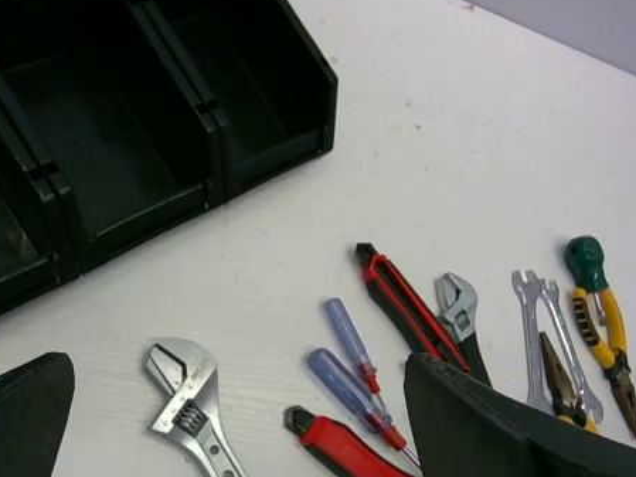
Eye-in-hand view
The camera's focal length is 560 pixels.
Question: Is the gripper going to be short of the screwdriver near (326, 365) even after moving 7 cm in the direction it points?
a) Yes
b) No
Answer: a

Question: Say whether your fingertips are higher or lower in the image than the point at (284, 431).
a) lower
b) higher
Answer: b

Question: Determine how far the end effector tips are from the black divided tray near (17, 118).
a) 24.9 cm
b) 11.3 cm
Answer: a

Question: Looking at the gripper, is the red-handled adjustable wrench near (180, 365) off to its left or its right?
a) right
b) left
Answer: b

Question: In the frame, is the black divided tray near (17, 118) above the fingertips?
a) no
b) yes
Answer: b

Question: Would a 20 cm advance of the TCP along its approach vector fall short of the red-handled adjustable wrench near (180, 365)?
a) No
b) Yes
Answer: a

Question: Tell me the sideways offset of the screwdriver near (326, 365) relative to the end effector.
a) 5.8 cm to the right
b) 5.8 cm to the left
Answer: a

